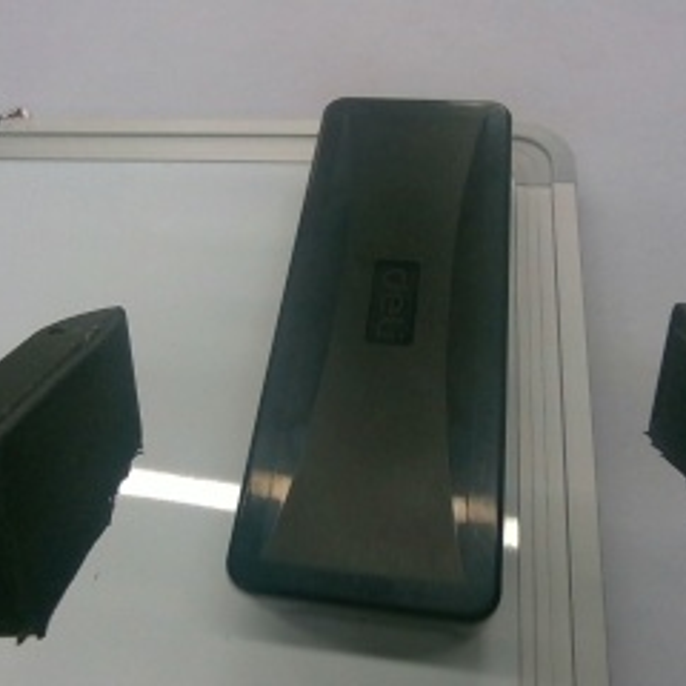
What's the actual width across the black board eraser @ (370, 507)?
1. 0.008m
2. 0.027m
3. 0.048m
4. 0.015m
3. 0.048m
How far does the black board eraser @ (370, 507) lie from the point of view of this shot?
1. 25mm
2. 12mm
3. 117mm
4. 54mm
3. 117mm
